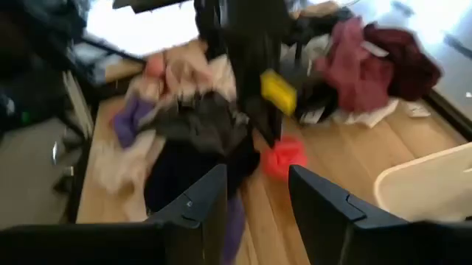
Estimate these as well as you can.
alignment offset from the tool axis to the pink garment at (358, 73) (cm; count left and down as positive): -20, -1
the pink garment at (358, 73) forward offset from the fingertips along the approach axis (cm): 34
